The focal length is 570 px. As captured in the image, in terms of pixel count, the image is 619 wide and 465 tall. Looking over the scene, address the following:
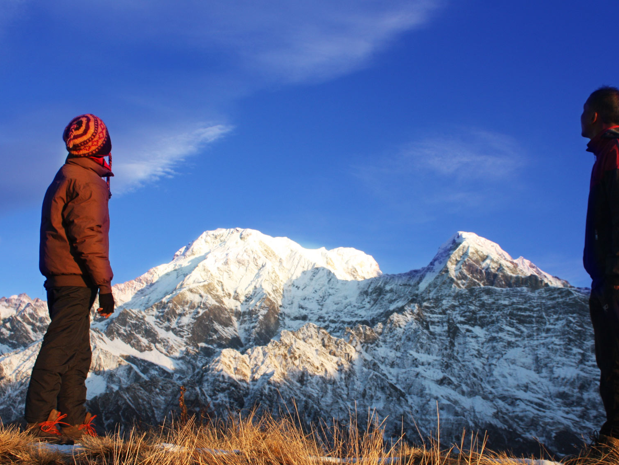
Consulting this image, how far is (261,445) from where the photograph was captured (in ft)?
16.4

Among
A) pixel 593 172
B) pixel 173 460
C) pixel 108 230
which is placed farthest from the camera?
pixel 108 230

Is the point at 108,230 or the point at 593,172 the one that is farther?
the point at 108,230

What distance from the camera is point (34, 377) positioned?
6.07 m

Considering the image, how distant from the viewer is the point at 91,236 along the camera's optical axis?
20.9 ft

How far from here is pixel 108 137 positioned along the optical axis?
7.22 meters

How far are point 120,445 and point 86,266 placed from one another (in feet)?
7.25

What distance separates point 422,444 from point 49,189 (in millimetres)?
4907

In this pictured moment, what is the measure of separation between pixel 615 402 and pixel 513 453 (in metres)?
1.12

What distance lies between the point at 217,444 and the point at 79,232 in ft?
8.98

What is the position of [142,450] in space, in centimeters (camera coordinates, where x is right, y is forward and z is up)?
(-137, 474, -180)

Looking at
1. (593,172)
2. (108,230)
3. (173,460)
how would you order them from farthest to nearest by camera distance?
(108,230), (593,172), (173,460)

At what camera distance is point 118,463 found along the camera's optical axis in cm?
440

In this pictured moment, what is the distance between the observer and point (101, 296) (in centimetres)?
633

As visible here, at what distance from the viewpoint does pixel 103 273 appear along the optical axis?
6.38 metres

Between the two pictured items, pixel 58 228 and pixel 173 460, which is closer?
pixel 173 460

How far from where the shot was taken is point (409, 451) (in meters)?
5.11

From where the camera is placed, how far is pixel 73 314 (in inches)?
251

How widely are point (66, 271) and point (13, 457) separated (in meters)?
1.99

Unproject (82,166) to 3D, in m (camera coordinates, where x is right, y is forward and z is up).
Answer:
(-2.67, 6.79, 0.77)

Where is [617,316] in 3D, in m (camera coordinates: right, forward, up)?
(2.86, 5.13, -0.78)

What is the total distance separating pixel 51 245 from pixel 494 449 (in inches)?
198
